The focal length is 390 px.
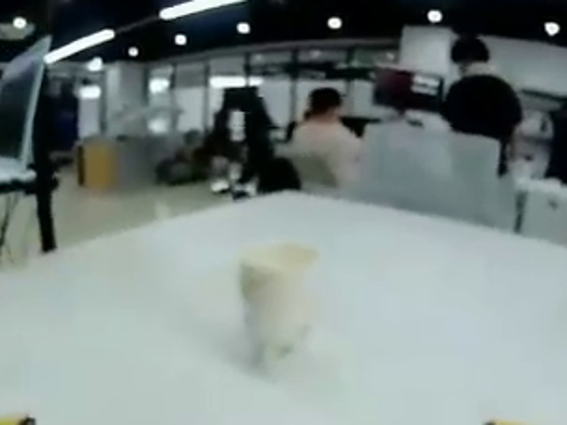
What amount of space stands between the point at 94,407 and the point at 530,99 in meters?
5.297

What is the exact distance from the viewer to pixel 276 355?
0.369 metres

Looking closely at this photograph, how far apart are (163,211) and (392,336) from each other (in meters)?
4.198

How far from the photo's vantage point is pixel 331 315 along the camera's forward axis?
478 mm

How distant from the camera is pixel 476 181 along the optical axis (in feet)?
3.505

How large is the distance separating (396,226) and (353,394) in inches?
27.10

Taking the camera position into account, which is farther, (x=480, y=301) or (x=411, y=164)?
(x=411, y=164)

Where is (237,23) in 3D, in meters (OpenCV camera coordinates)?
(-0.611, -2.767, 5.265)

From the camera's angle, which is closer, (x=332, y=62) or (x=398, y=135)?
(x=398, y=135)

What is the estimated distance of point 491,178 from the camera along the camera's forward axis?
1.047 m

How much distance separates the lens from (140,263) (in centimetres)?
61.8

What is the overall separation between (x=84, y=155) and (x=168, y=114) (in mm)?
1362

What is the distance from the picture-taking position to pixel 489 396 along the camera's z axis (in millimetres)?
316

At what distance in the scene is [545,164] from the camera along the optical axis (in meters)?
4.098

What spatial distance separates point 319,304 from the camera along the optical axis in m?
0.508

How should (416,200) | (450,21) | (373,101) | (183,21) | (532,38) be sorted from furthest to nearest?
(183,21)
(450,21)
(532,38)
(373,101)
(416,200)

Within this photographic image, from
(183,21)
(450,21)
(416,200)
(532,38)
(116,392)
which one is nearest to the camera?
(116,392)

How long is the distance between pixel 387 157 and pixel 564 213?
1.963m

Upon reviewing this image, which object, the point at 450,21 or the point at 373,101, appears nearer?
the point at 373,101

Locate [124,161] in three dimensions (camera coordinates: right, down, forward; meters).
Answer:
(-2.259, -0.772, 5.317)

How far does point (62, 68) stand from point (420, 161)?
5.624 m

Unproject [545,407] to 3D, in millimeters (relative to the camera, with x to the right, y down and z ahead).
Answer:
(263, 180, 290)

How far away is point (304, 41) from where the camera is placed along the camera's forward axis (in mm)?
5499
